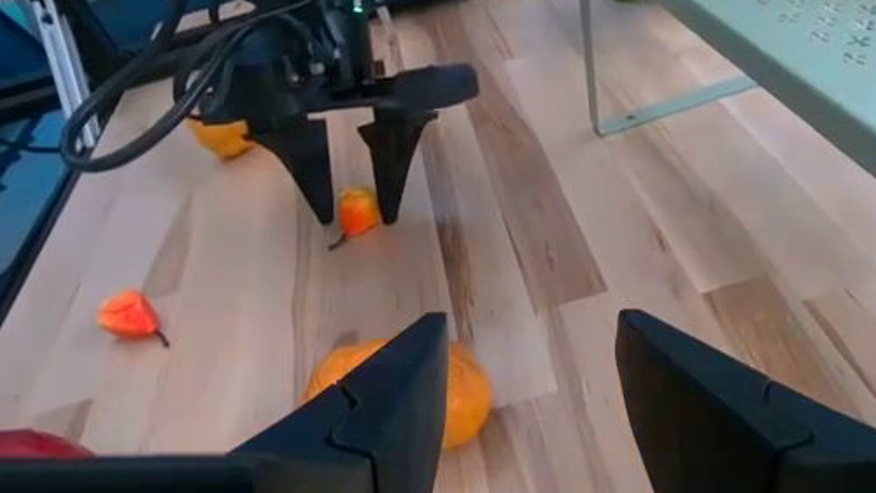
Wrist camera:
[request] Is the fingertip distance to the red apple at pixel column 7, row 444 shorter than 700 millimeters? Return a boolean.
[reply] true
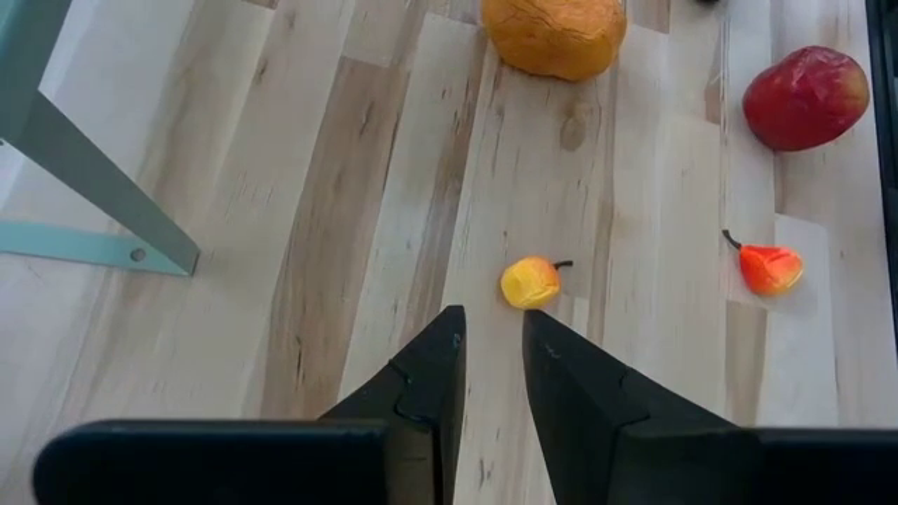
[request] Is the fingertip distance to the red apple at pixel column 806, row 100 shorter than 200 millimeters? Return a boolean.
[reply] false
